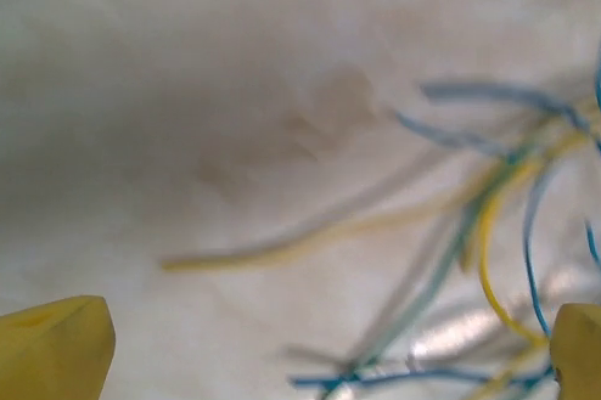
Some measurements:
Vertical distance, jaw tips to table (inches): 3.5
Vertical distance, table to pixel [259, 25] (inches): 0.0
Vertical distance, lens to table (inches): 7.2
